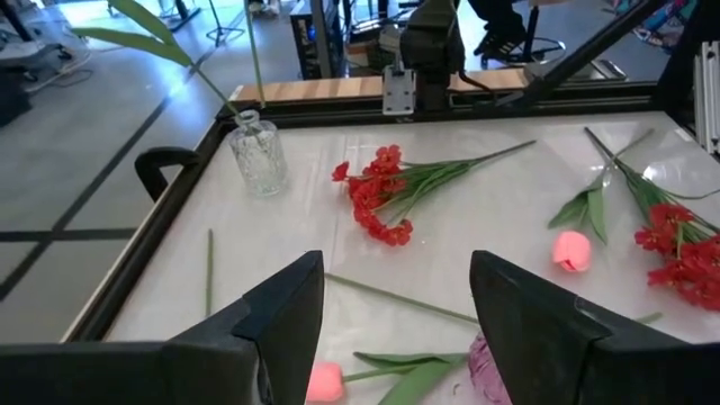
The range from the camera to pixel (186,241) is 46 centimeters.
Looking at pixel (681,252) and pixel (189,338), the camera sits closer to pixel (189,338).
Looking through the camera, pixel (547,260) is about 39 centimeters away.
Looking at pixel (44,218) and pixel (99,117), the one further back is pixel (99,117).
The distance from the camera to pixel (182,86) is 297 centimeters.
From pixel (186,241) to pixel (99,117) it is 291 centimeters.
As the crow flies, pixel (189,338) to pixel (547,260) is 40 centimeters.
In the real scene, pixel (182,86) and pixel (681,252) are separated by 334 centimeters, point to point.
